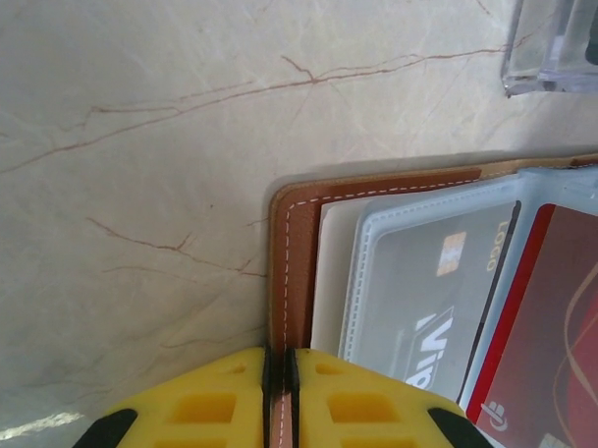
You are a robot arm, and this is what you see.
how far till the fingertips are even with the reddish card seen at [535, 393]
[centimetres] 1.6 cm
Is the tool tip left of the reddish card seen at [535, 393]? yep
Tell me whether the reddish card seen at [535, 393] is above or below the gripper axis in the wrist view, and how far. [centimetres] down 2.8 cm
